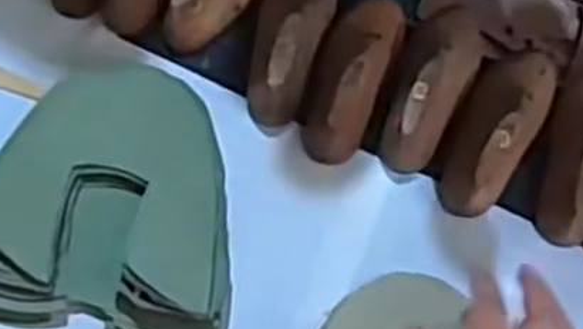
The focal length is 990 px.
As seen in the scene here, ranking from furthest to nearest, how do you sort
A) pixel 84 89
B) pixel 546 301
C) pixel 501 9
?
pixel 501 9, pixel 84 89, pixel 546 301

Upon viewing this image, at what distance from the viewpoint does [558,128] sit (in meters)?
0.697

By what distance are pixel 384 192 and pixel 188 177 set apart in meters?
0.143

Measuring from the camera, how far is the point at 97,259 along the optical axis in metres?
0.630

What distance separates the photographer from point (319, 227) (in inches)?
27.13

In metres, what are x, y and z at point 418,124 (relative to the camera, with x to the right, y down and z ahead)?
(0.085, -0.027, 0.676)

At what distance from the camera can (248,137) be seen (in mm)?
702

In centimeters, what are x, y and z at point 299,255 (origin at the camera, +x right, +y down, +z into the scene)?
(0.5, 6.2, 67.8)

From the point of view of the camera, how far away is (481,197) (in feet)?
2.180

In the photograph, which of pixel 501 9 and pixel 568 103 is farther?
pixel 501 9

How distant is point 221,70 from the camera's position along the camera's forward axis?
724mm

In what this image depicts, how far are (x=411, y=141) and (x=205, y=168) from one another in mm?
141

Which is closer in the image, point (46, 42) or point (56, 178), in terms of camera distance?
point (56, 178)

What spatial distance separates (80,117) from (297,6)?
169mm

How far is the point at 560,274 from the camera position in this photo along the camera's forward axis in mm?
675

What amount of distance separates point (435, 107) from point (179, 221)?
0.191 metres

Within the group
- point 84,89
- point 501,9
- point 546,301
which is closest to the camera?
point 546,301

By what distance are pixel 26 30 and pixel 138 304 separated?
0.808 ft

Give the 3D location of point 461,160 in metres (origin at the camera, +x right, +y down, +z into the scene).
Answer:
(0.115, -0.003, 0.680)

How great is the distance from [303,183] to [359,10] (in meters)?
0.133

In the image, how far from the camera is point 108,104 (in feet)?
2.197

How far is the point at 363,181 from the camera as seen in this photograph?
2.304ft
